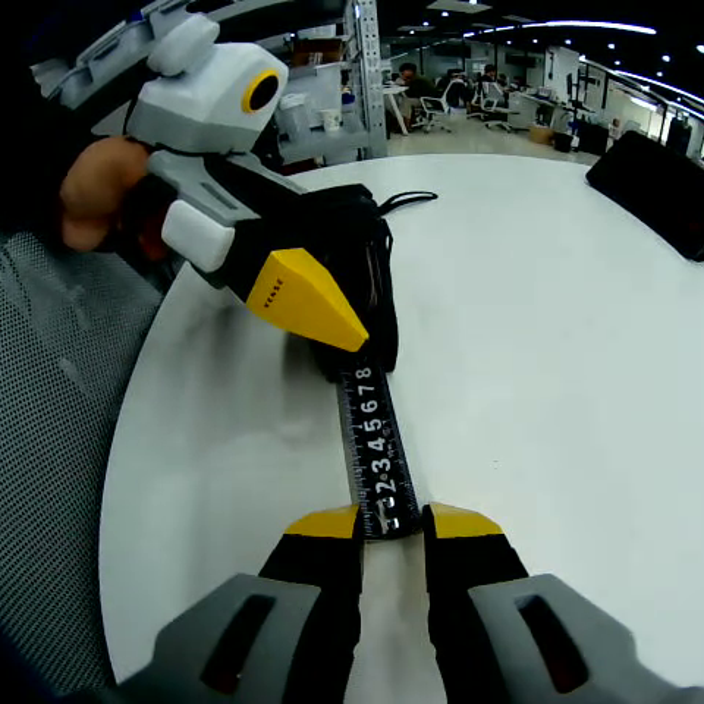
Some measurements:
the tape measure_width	2.3 cm
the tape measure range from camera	11.6 cm
